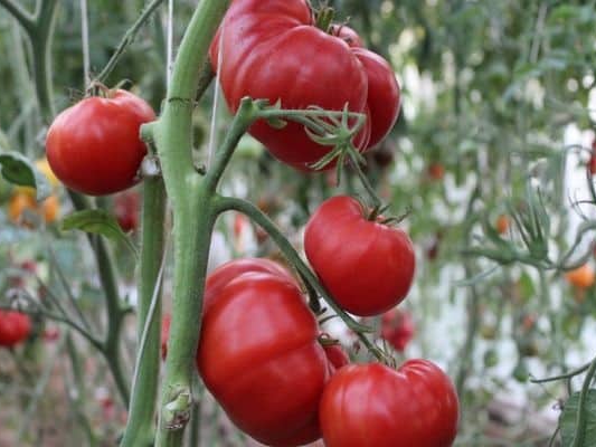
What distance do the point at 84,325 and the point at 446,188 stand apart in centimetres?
170

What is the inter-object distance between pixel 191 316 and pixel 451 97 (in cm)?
180

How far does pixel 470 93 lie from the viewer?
1.67 metres

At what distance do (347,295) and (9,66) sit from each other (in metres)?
1.61

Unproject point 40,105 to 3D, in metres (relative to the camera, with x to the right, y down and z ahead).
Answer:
(-0.23, -0.10, 0.78)

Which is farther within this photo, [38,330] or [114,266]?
[38,330]

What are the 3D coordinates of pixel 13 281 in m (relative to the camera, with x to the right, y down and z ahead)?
(-0.54, 0.11, 1.65)

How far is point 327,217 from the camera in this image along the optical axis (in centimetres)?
47

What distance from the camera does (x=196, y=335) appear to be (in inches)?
17.0

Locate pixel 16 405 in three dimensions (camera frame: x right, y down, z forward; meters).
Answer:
(-0.66, 0.43, 2.06)

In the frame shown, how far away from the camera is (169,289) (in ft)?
4.53

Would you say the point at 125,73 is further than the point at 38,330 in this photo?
No

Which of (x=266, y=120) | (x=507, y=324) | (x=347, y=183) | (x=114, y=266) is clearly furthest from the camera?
(x=507, y=324)

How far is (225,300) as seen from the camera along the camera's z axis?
46 cm

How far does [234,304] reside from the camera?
0.46m

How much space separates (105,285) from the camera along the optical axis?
31.0 inches

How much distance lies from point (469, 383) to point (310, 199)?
71 cm

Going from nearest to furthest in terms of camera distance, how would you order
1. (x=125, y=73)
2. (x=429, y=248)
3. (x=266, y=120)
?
(x=266, y=120), (x=125, y=73), (x=429, y=248)

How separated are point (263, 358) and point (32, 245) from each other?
0.96 meters

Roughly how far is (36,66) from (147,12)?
26 cm

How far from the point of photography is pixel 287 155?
0.47 m

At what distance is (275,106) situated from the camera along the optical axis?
42 centimetres

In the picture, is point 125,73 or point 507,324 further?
point 507,324
